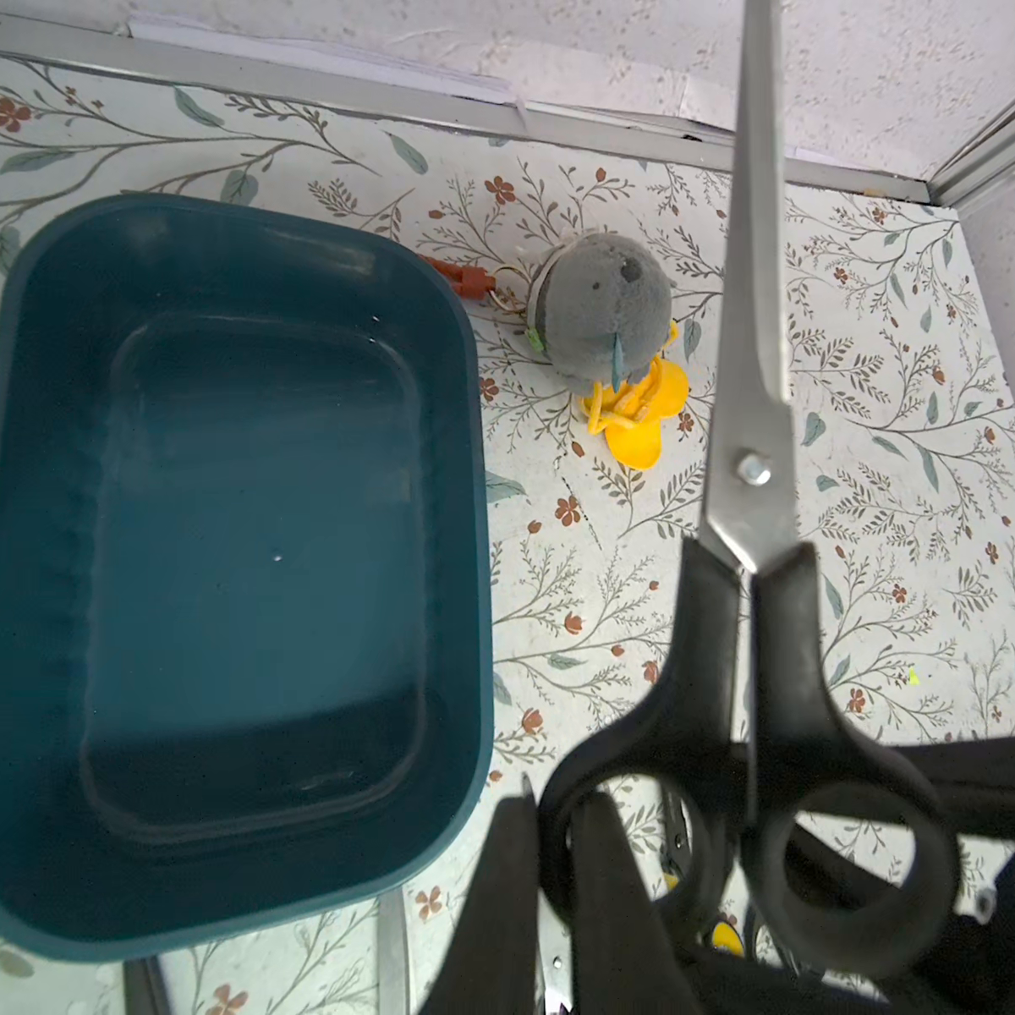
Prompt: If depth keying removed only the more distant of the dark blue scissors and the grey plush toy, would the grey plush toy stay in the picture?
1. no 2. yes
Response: 1. no

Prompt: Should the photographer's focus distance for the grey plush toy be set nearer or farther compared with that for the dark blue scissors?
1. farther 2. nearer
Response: 1. farther

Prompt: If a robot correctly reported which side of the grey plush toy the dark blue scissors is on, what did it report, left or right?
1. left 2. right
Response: 2. right

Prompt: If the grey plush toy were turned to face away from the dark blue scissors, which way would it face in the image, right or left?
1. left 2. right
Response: 1. left

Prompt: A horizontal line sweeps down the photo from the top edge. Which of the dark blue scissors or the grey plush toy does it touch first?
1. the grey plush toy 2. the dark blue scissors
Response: 1. the grey plush toy

